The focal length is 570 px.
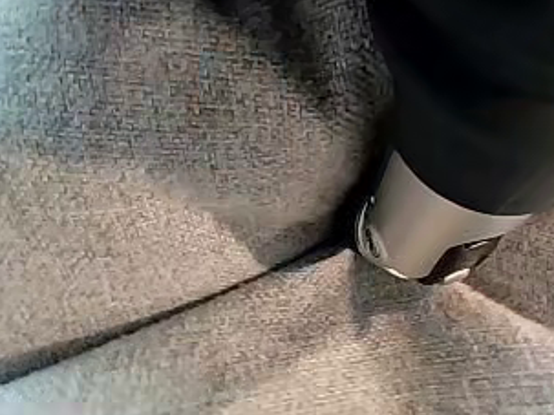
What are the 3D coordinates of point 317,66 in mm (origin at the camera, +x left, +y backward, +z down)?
(-5, -74, -19)

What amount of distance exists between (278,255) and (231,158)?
0.022 meters

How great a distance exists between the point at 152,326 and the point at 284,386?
0.070 ft

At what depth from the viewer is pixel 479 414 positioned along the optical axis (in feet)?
0.291

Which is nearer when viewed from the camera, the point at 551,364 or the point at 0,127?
the point at 0,127

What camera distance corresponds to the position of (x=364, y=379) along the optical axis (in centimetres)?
8.9

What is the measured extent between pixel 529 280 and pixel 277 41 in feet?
0.194

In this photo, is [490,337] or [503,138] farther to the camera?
[490,337]

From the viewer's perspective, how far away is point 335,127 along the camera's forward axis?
76 millimetres

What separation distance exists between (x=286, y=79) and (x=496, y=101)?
0.086 ft

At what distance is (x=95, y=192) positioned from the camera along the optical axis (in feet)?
0.239

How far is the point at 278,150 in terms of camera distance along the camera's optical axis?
0.076 meters

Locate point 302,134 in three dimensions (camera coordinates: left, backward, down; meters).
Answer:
(-0.003, -0.076, -0.010)

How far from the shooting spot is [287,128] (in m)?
0.075

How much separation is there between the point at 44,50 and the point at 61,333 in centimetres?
3.9

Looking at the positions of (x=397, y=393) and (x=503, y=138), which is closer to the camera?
(x=503, y=138)

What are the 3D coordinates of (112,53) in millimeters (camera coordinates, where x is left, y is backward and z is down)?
(21, -72, -20)

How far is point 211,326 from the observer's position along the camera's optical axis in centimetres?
8.5

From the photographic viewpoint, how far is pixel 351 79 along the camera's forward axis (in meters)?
0.075

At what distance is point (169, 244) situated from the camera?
0.079m

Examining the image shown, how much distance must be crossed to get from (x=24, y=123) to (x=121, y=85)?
13 millimetres
